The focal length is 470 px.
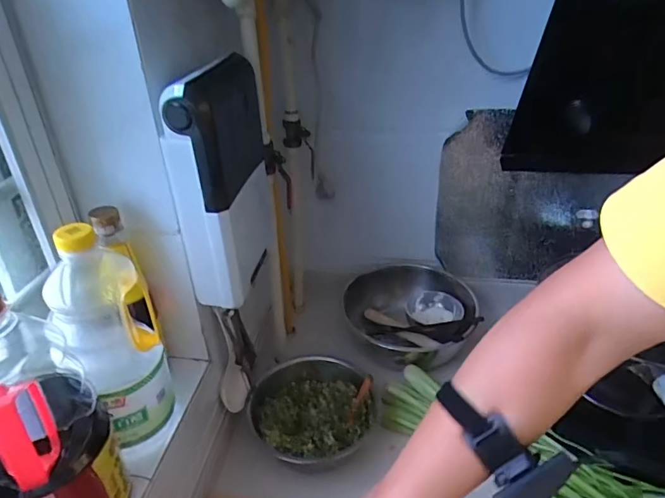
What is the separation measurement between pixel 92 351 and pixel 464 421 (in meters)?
0.37

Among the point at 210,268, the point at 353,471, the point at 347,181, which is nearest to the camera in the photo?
the point at 210,268

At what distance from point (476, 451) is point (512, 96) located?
2.643 feet

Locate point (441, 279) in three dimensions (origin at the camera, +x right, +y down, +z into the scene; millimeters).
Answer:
(248, 68, 1076)

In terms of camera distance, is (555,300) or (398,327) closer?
(555,300)

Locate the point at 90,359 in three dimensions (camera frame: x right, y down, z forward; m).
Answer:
(-0.249, 0.114, 0.487)

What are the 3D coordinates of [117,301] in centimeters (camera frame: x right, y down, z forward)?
(-22.5, 5.4, 49.4)

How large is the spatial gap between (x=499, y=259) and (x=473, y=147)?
27.7 centimetres

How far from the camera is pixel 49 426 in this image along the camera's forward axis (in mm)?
419

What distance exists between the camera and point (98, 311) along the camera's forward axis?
0.49 meters

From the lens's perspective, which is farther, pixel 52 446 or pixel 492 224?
pixel 492 224

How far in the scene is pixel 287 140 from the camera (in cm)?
97.2

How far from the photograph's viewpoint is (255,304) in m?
0.92

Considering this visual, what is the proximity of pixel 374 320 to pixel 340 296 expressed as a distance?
0.477 ft

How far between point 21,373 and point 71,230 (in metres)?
0.15

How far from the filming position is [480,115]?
2.987 feet

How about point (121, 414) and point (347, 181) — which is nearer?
point (121, 414)

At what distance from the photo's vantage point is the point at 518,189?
97.4 centimetres

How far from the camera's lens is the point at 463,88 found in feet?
3.14

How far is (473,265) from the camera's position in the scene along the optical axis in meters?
1.14

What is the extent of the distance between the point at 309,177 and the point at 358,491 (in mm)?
619

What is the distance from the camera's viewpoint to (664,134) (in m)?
0.95

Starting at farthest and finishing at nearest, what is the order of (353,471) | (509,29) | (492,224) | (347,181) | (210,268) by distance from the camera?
(347,181), (492,224), (509,29), (353,471), (210,268)
